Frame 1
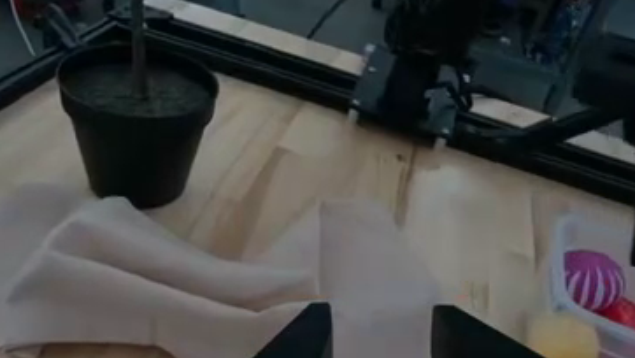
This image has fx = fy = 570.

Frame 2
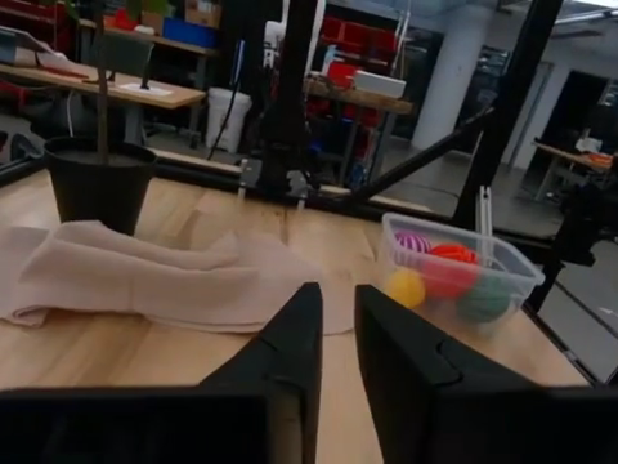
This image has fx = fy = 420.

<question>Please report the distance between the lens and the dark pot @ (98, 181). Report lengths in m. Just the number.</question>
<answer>0.434</answer>
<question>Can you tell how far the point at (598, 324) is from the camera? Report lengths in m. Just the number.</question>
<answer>2.498</answer>
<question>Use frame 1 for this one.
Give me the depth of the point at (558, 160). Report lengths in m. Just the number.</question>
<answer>0.672</answer>
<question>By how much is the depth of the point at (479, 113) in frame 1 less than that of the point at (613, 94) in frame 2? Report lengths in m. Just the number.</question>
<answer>4.111</answer>
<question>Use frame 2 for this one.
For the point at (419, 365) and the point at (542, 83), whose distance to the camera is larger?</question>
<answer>point at (542, 83)</answer>
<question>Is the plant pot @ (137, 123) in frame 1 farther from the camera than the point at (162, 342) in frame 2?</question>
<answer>Yes.</answer>
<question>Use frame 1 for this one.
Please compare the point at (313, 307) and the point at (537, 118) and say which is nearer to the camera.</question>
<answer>point at (313, 307)</answer>
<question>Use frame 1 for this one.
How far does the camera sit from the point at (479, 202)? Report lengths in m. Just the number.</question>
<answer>0.594</answer>
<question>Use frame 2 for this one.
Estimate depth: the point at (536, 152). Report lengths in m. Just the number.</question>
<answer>5.242</answer>
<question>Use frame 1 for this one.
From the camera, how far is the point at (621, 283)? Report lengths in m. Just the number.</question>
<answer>0.409</answer>
